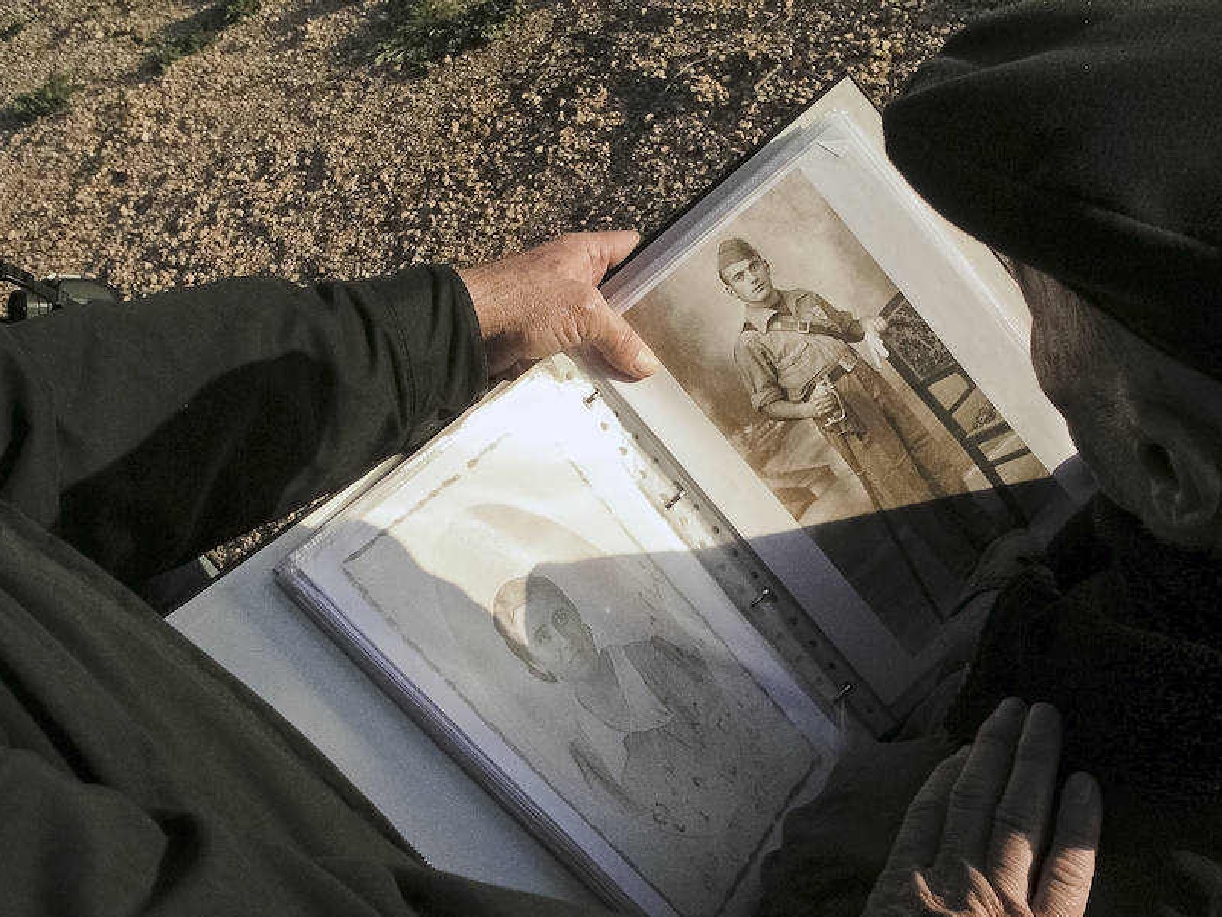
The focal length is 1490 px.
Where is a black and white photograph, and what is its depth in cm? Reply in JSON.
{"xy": [578, 650], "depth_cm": 81.6}
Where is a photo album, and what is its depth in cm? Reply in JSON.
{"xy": [710, 525], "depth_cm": 85.9}
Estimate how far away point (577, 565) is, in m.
0.828
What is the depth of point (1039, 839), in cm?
69.9
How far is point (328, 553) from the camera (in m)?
0.770
